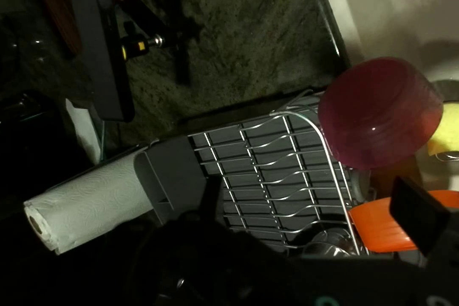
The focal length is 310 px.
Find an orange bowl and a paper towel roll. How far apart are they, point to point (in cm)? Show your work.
Orange bowl: at (385, 238), depth ≈ 33.2 cm
Paper towel roll: at (100, 200), depth ≈ 66.1 cm
Offset in the image plane ≈ 45.8 cm
Depth offset = 66.1 − 33.2 = 32.9 cm
Straight-line distance = √(offset in the image plane² + depth offset²) = √(45.8² + 32.9²) = 56.4 cm
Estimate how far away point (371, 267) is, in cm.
9.2
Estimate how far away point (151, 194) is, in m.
0.567
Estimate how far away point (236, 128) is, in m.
0.537
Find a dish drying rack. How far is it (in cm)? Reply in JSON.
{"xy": [288, 185], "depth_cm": 52.7}
